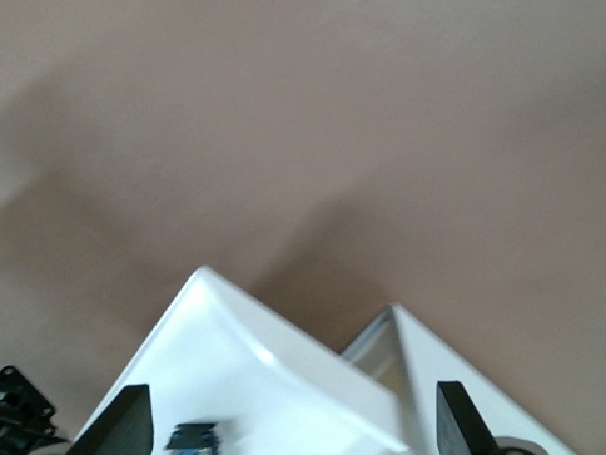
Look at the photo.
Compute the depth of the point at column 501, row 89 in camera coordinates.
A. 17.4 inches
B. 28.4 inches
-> A
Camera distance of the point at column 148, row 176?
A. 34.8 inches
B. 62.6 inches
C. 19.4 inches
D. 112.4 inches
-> C
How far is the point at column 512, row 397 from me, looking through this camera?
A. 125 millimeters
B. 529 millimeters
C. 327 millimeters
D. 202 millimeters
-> B
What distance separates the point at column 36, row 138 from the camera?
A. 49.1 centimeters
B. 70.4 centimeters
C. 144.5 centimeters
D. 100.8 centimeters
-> A
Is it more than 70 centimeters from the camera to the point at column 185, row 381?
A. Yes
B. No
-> B
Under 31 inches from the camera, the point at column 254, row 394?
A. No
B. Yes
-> B
